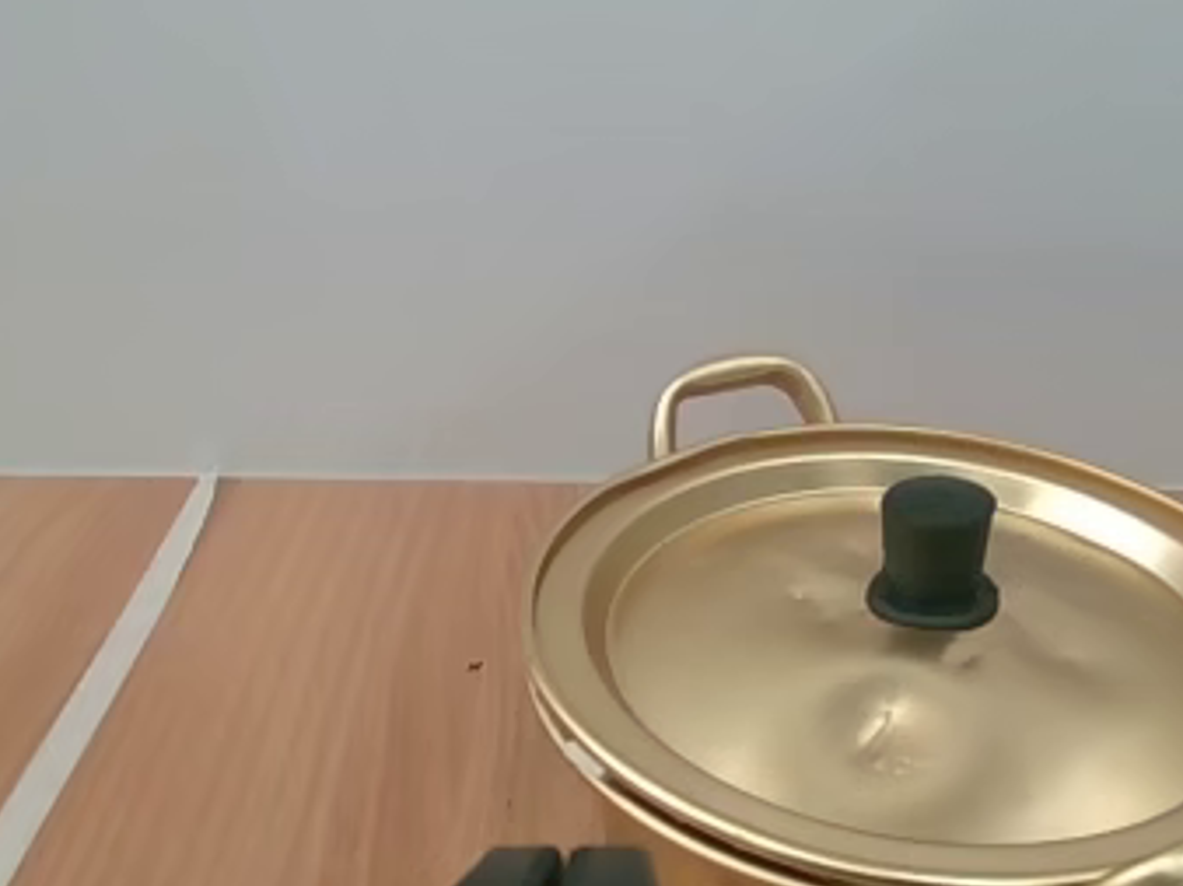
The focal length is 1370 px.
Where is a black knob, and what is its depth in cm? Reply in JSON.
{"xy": [936, 586], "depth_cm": 27.8}
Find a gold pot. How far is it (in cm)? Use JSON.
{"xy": [950, 712], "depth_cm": 26.2}
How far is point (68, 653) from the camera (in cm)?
39.7
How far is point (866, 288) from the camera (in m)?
0.47
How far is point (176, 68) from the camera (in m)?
0.42
